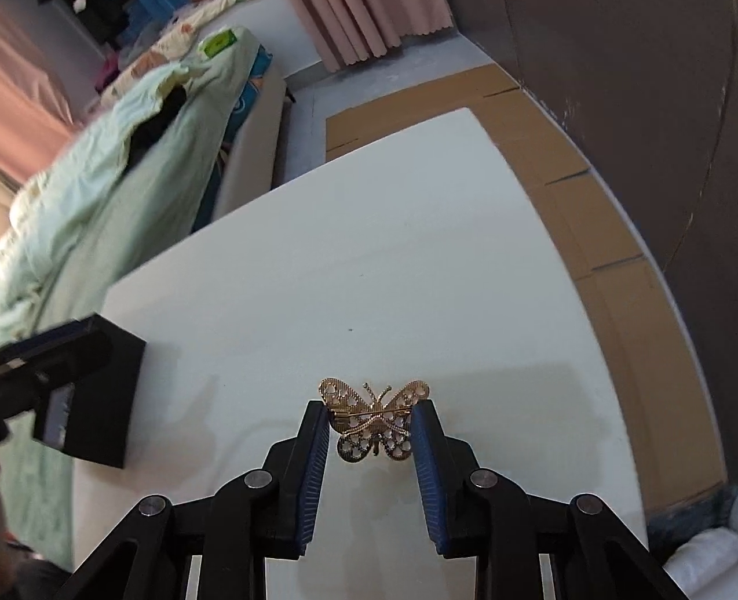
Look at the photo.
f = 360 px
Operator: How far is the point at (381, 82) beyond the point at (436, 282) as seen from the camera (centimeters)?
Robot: Roughly 107.0 cm.
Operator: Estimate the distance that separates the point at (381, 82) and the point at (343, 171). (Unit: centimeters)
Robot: Roughly 126.4 cm.
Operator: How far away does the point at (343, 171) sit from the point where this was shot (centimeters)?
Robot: Roughly 26.4 cm.
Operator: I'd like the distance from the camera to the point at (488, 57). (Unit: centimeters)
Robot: Roughly 108.9 cm.
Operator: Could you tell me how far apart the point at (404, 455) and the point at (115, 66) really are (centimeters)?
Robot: Roughly 263.7 cm.
